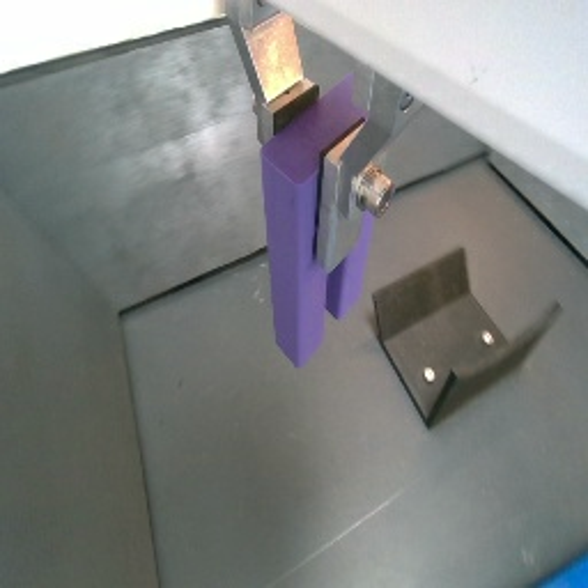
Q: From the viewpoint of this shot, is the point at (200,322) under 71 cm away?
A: Yes.
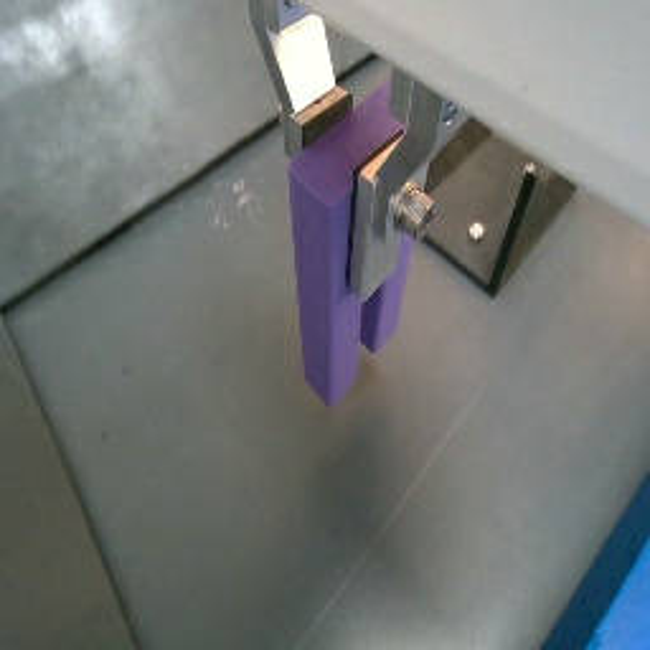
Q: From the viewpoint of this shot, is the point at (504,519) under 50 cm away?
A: Yes.
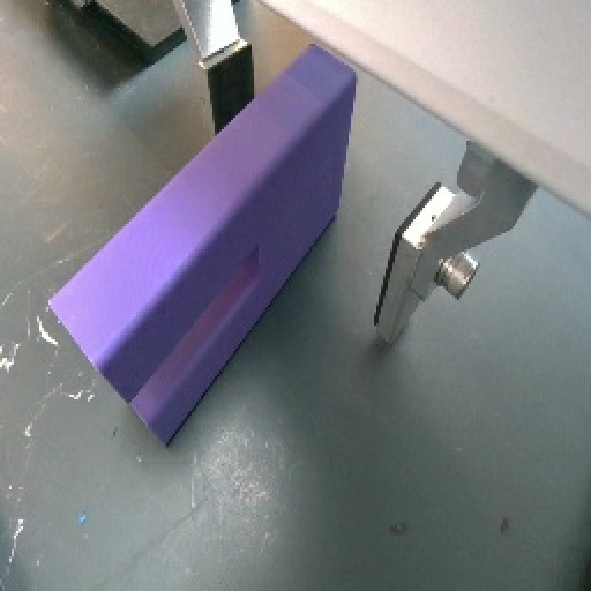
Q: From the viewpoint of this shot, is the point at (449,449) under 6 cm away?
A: No.
